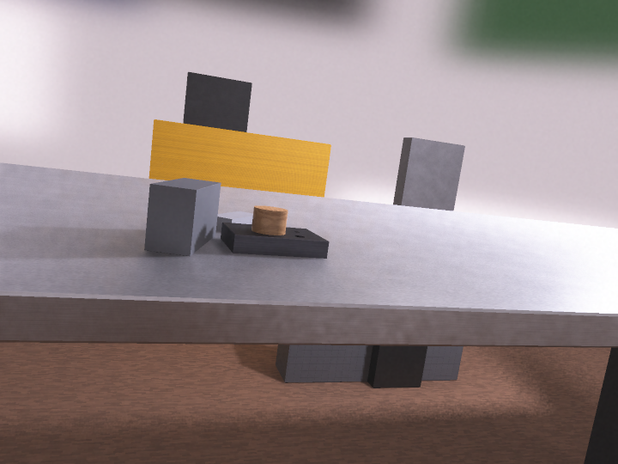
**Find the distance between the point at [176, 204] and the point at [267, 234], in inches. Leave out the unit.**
3.8

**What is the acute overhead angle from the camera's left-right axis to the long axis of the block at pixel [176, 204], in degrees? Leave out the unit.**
89

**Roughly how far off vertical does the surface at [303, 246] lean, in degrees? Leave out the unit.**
0

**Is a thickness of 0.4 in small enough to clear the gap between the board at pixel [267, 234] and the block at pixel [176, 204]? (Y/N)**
N.

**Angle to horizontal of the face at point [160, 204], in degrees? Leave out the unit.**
90

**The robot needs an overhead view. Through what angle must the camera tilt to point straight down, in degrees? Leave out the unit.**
81

